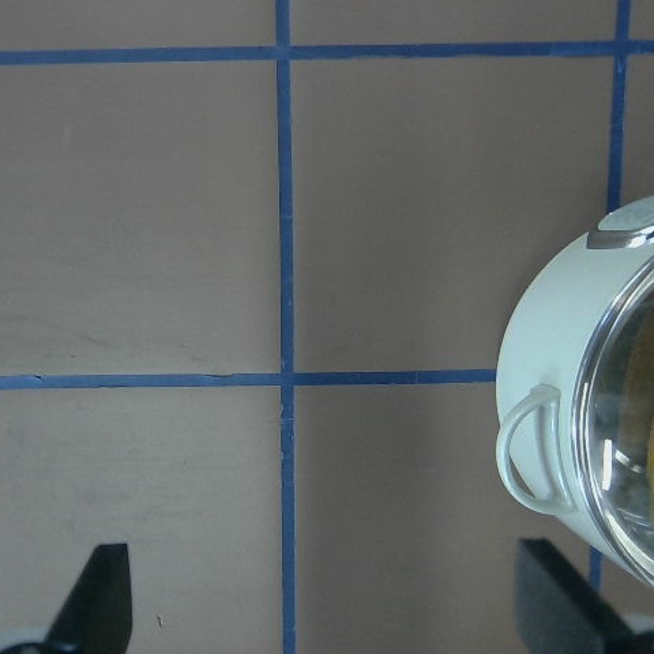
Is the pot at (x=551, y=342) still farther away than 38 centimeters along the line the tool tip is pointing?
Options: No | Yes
No
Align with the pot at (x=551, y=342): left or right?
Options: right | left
right
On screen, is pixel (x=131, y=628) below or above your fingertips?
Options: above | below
below
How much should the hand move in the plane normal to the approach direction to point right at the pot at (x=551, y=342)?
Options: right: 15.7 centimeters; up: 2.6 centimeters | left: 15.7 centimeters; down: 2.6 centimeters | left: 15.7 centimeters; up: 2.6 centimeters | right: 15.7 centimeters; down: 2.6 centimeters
right: 15.7 centimeters; up: 2.6 centimeters
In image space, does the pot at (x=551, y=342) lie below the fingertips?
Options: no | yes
no
